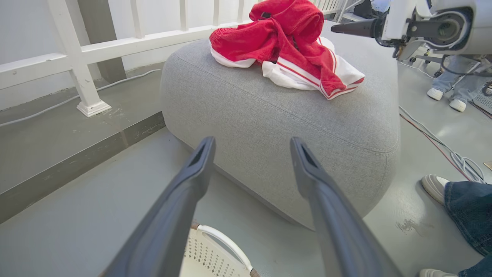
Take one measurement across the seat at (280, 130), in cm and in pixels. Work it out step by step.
Real size ≈ 49.3 cm
Opposite edges: (187, 145), (399, 113)
Apparent size = √((399 - 187)² + (145 - 113)²) = 214 px
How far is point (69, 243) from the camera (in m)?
0.379
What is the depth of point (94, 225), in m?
0.417
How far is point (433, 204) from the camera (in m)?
0.641
